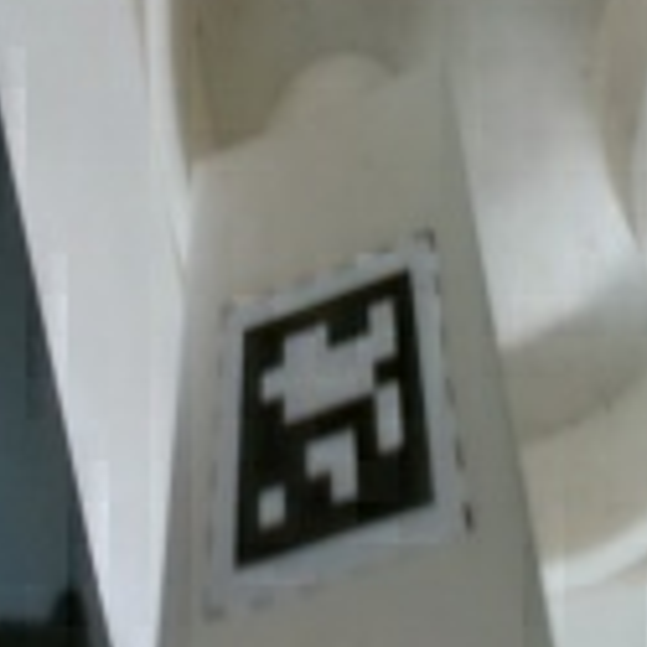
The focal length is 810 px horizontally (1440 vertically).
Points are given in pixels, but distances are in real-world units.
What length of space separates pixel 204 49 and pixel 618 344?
0.076 metres

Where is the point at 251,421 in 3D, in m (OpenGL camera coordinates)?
(-0.008, -0.006, -0.090)

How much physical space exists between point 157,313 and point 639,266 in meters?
0.080

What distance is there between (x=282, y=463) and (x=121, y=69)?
1.74 inches

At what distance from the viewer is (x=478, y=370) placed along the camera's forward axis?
85 mm

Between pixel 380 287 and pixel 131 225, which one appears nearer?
pixel 380 287

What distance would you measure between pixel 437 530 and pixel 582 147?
7.1 centimetres

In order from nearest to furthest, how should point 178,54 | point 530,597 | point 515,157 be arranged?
point 530,597 < point 178,54 < point 515,157

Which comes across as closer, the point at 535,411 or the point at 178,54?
the point at 178,54

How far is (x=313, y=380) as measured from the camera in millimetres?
91

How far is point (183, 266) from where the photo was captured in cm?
11.7

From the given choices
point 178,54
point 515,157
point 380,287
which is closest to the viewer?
point 380,287

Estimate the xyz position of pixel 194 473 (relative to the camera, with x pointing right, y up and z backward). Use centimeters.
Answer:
(-1.4, -0.9, -8.9)

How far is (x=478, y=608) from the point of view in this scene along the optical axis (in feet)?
0.239

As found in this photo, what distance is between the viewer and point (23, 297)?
0.500ft

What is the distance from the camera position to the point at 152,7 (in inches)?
4.27

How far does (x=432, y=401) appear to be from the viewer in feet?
0.278

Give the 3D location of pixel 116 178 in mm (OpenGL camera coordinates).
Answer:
(-29, 12, -115)

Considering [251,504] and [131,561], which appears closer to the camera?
[251,504]

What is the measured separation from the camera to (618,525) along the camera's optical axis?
129 millimetres

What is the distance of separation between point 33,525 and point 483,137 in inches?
3.86

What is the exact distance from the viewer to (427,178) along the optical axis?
101 millimetres

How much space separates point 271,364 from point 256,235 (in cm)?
1.5
